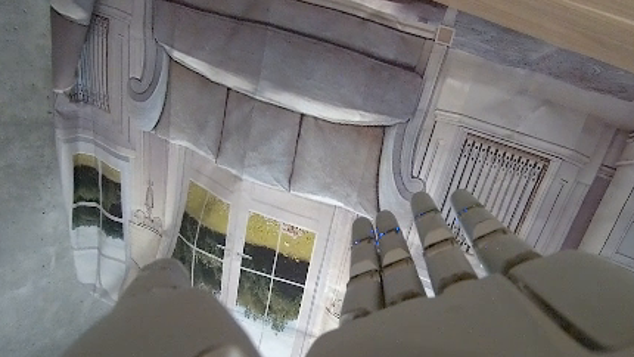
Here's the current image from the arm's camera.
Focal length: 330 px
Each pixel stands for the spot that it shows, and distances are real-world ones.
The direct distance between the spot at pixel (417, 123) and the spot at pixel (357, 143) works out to 12 centimetres.
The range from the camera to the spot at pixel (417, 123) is 57 centimetres.
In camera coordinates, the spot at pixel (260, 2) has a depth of 65 centimetres.
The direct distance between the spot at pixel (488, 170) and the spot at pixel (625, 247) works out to 27 centimetres.
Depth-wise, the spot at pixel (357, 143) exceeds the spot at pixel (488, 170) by 8 centimetres.
